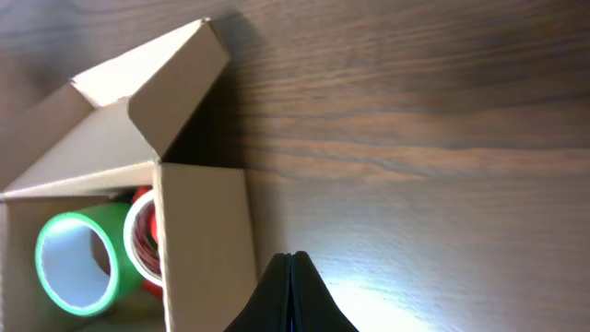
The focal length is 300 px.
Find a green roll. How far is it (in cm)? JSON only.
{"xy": [83, 289], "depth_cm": 27.4}
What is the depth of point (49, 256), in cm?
26.6
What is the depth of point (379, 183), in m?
0.23
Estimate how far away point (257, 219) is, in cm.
26.8
